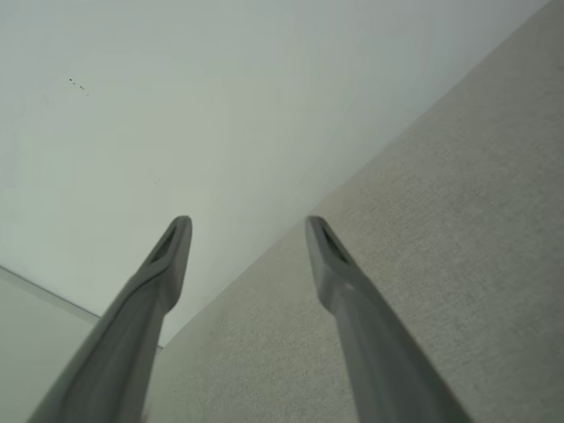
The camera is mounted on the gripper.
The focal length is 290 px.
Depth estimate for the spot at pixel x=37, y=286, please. 88.8 centimeters
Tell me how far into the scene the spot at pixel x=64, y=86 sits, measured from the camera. 54.8 centimeters
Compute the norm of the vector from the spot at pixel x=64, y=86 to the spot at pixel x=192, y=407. 66.4 centimeters
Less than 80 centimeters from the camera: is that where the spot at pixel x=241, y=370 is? yes
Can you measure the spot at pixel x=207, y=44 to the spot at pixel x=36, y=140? 48.4 centimeters
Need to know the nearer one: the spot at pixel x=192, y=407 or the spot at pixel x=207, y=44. the spot at pixel x=192, y=407
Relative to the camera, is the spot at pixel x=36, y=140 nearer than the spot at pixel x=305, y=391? no
